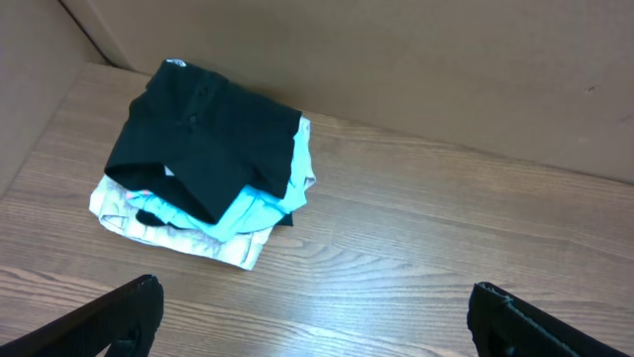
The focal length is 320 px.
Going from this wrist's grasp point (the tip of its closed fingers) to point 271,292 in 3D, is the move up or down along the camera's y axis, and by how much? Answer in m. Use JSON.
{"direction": "down", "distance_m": 0.139}

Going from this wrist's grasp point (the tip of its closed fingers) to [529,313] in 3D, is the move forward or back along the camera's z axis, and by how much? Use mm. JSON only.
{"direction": "back", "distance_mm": 24}

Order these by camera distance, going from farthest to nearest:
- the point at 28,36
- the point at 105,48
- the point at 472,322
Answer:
the point at 105,48 > the point at 28,36 > the point at 472,322

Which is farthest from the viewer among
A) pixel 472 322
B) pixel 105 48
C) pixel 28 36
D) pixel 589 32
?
pixel 105 48

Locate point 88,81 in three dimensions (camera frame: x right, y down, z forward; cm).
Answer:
(-42.9, -18.2, 59.5)

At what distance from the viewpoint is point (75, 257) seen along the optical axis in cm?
47.4

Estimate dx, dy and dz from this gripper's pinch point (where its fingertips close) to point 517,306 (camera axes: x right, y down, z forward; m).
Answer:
(0.047, -0.004, -0.021)

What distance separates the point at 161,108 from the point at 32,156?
0.322 m

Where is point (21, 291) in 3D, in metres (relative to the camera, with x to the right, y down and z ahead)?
(-0.417, 0.157, 0.448)

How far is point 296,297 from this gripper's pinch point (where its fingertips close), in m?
0.428

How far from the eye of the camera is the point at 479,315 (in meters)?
0.089

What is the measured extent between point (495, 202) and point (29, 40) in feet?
2.719

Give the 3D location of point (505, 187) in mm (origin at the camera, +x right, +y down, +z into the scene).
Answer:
(367, 17, 627)

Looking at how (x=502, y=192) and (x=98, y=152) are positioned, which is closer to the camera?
(x=98, y=152)

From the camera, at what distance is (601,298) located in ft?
1.848

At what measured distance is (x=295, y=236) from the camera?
53.3cm

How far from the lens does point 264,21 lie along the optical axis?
1.424ft

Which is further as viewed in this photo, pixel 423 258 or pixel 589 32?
pixel 423 258

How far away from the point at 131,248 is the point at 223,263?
5.57 inches

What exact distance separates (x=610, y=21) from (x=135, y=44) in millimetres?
652

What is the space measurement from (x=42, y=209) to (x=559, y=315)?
859mm

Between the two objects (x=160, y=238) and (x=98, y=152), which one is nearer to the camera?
(x=160, y=238)

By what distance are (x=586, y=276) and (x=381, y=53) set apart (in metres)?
0.546

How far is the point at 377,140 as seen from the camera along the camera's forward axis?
629 millimetres

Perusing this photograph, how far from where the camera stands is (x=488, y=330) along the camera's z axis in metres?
0.085

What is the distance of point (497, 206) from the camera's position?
0.608 m

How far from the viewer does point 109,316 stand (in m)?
0.072
